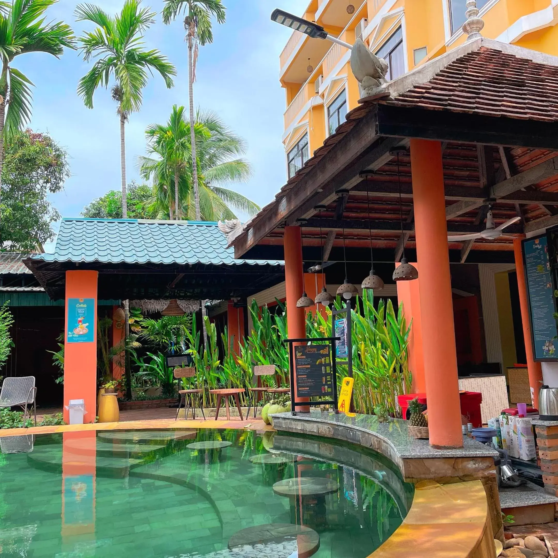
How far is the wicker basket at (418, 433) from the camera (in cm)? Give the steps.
Edges: (408, 431), (428, 433)
Real size ≈ 16.6 cm
Size in pixels = √((428 - 408)² + (433 - 431)²) = 20 px
Focal length ≈ 550 px
Depth = focal length · real size / size in pixels = 550 · 16.6 / 20 = 456.5 cm
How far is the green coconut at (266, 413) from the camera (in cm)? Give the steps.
Edges: (268, 403), (266, 424)
Real size ≈ 32.7 cm
Size in pixels = √((268 - 266)² + (424 - 403)²) = 21 px
Depth = focal length · real size / size in pixels = 550 · 32.7 / 21 = 856.4 cm
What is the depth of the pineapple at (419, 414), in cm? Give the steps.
Edges: (416, 398), (418, 426)
Real size ≈ 23.6 cm
Size in pixels = √((418 - 416)² + (426 - 398)²) = 28 px
Depth = focal length · real size / size in pixels = 550 · 23.6 / 28 = 463.6 cm
